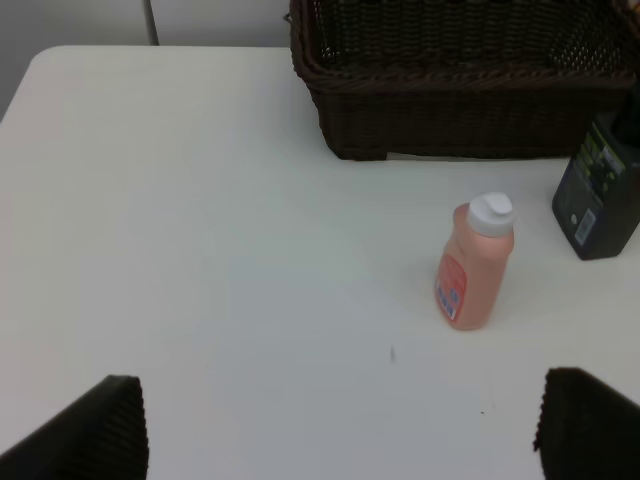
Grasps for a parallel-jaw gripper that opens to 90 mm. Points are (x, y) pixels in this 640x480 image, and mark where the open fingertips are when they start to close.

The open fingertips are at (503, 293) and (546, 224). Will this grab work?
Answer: No

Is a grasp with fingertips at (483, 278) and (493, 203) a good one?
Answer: Yes

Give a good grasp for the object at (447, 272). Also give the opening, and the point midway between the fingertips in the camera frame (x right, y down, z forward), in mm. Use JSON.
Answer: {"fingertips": [[436, 253], [522, 214]], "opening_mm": 69, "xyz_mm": [103, -2, 389]}

